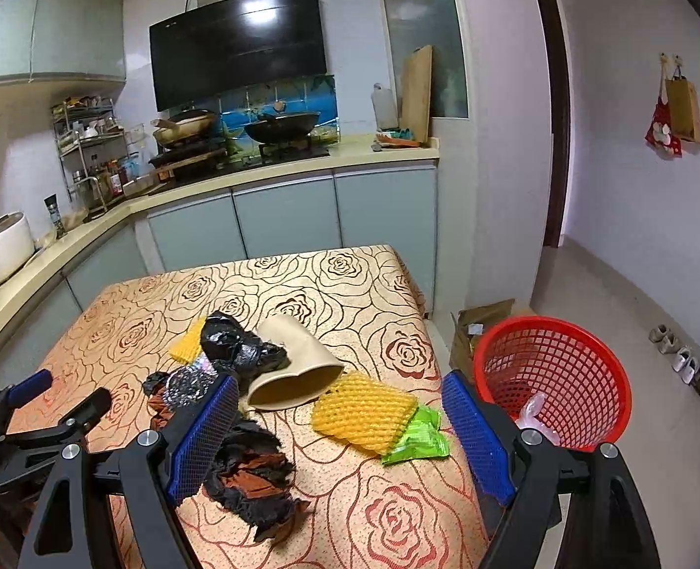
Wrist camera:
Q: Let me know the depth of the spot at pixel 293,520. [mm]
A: 168 millimetres
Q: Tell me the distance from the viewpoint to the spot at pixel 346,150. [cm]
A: 108.6 centimetres
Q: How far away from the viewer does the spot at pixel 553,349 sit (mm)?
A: 341 millimetres
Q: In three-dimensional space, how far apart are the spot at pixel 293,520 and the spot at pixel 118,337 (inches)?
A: 15.7 inches
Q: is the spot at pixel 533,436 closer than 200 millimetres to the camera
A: yes
